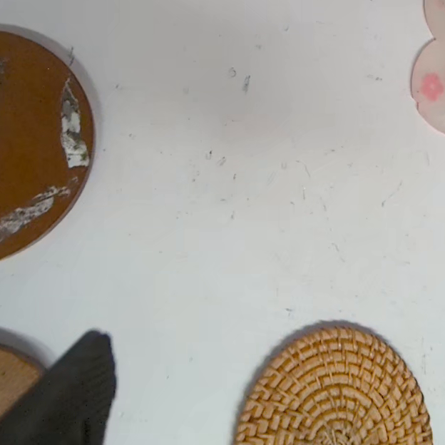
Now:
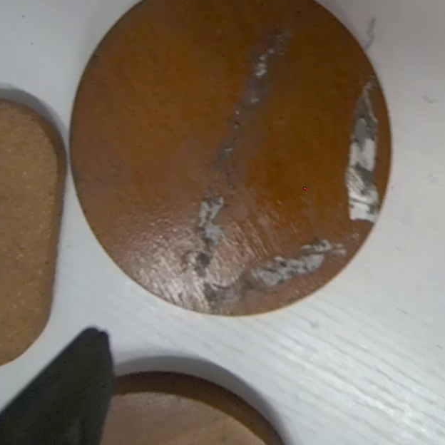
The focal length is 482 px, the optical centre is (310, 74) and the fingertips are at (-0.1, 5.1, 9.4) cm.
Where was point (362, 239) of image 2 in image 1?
[82, 180]
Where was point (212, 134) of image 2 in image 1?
out of view
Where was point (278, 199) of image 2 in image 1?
[12, 168]
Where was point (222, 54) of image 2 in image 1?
out of view
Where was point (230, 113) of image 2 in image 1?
out of view
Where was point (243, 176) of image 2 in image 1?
out of view
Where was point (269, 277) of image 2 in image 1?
[12, 225]
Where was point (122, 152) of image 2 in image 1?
out of view
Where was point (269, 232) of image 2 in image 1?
[8, 193]
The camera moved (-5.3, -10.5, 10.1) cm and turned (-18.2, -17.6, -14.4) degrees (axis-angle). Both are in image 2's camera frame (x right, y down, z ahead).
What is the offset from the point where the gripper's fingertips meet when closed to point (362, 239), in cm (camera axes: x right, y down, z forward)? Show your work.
Same point in image 1: (82, 180)
Lens distortion: small
With the camera's turn undone = (82, 180) rotated by (18.2, 17.6, 14.4) degrees = (246, -14)
Parallax in y = -14 - 239 = -253 px
Pixels from centre = -14 - 74 = -88 px
Depth = (focal length · move down - pixels from centre · move ahead) / parallax = (482 · (-10.5) - (-88) · 10.1) / (-253) = (-5061 - (-888.8)) / (-253) = -4172.2 / (-253) = 16.5 cm
Right of the camera ≈ 1.8 cm
Down from the camera ≈ 5.3 cm
Offset = (right, down, depth) - fingertips = (1.8, 5.3, 16.5) - (-0.1, 5.1, 9.4) = (1.9, 0.2, 7.1) cm
Between the fingers? no
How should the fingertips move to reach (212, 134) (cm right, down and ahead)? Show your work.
Same point in image 1: out of view, so can't triangulate
Depth ≈ 16.3 cm
Right of the camera = (x - centre x) · depth / focal length = (212 - 310) · 16.3 / 482 = -3.3 cm
Down from the camera = (y - centre y) · depth / focal length = (134 - 74) · 16.3 / 482 = 2.0 cm
Offset = (right, down, depth) - fingertips = (-3.3, 2.0, 16.3) - (-0.1, 5.1, 9.4) = (-3.2, -3.1, 6.9) cm
Between the fingers? no
